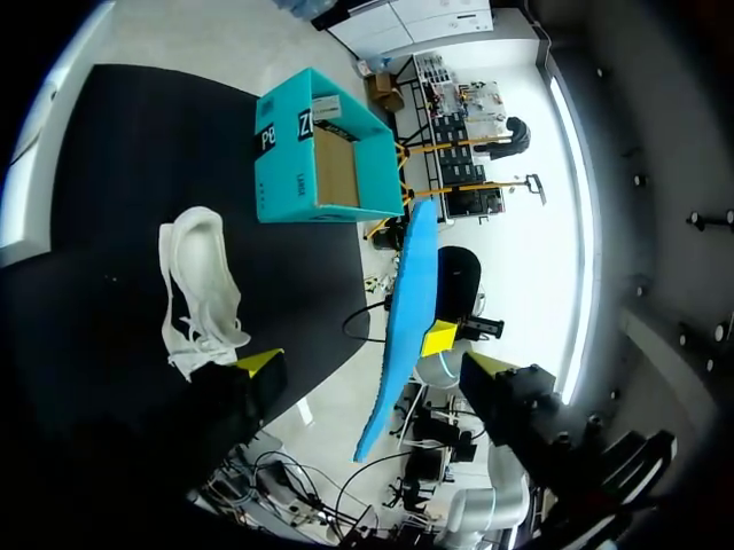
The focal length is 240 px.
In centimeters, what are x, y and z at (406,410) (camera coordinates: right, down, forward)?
(50.5, 208.3, 309.9)

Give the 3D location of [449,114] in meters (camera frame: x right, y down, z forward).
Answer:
(0.919, -1.862, 2.355)

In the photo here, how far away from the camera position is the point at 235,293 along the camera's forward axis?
272mm

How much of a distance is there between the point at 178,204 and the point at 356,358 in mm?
2073

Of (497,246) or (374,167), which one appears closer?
(374,167)

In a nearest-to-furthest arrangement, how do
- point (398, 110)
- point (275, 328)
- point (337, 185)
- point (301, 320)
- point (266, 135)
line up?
point (266, 135), point (275, 328), point (301, 320), point (337, 185), point (398, 110)

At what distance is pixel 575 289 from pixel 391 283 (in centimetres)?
250.0

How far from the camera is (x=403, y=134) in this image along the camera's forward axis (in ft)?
9.830

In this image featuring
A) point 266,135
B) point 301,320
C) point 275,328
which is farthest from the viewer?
point 301,320

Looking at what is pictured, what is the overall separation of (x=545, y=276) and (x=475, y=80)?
9.510 ft

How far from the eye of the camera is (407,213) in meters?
3.244

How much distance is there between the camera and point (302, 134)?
1.135 feet

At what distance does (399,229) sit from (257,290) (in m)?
2.293

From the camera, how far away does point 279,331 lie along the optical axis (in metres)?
0.468

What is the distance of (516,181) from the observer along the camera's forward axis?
195.1 centimetres

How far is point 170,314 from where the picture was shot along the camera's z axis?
24.6 centimetres

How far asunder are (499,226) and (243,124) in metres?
2.976

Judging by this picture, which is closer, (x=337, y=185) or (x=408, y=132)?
(x=337, y=185)

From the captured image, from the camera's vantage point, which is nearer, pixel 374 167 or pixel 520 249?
pixel 374 167

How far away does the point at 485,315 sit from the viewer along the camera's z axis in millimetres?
2929

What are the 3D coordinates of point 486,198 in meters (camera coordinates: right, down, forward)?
(1.297, -0.800, 2.439)

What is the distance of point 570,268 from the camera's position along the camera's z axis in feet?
7.697

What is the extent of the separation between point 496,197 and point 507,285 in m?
1.135
